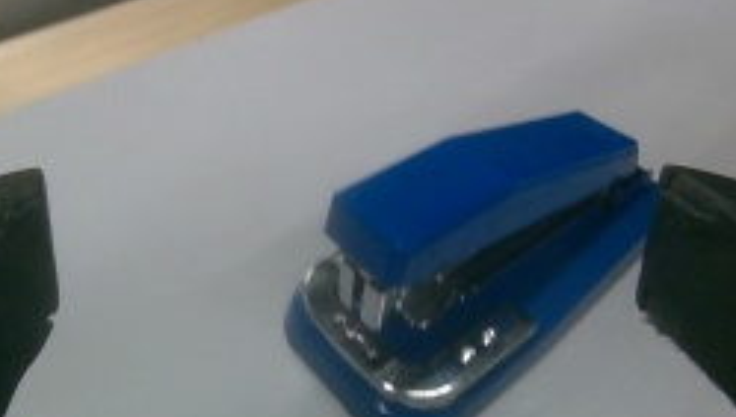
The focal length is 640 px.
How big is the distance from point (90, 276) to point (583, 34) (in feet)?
0.85

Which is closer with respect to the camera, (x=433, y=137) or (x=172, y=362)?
(x=172, y=362)

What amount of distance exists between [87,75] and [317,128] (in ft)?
0.46

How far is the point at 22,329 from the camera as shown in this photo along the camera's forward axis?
7.5 centimetres

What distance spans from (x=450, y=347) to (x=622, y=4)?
0.26 m

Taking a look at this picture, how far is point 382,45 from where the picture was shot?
0.31 m

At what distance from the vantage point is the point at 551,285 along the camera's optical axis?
0.20 metres

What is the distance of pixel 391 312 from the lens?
0.17 metres

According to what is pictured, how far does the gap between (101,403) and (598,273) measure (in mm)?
148

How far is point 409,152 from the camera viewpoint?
0.834 ft

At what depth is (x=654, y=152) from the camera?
0.26 meters

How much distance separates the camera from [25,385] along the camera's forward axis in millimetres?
170

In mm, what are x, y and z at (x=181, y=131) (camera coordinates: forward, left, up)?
(253, 76, 31)

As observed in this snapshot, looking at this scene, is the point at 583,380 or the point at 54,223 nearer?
the point at 583,380

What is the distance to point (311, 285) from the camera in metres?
0.18

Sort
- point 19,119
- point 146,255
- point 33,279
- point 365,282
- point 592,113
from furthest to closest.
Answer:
point 592,113, point 19,119, point 146,255, point 365,282, point 33,279

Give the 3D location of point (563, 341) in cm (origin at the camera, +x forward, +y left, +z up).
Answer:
(19.7, -5.5, -3.8)
